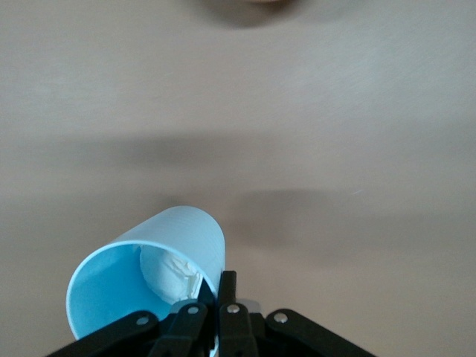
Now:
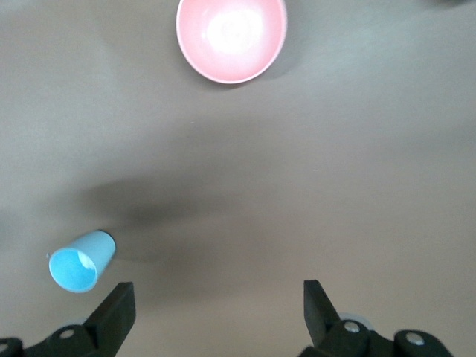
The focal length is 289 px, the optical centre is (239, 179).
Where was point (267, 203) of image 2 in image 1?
[267, 232]
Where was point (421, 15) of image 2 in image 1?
out of view
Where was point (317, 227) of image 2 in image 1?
[341, 284]
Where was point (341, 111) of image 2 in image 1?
[421, 100]
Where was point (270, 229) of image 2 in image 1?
[264, 275]
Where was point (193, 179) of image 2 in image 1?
[153, 171]
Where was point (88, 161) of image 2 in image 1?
out of view
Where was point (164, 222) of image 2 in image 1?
[94, 234]
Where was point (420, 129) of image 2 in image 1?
out of view
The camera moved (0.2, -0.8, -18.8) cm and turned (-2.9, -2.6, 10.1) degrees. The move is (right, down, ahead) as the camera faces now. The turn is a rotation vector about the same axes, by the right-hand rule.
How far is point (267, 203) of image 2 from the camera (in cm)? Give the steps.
Match in image 1: (267, 232)
Lens distortion: small
With the camera's turn undone = (267, 232) rotated by (2.9, 2.6, -10.1) degrees = (288, 210)
Shift in x = 288 - 267 = 21 px
Pixels from centre = 288 - 239 = 49 px
Depth = (focal length × move right - pixels from centre × move ahead) / shift = (289 × 0.2 - 49 × (-18.8)) / 21 = (57.8 - (-921.2)) / 21 = 979 / 21 = 46.6 cm
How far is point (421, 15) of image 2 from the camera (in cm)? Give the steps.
Match in image 1: out of view, so can't triangulate
Depth by eye ≈ 37.6 cm
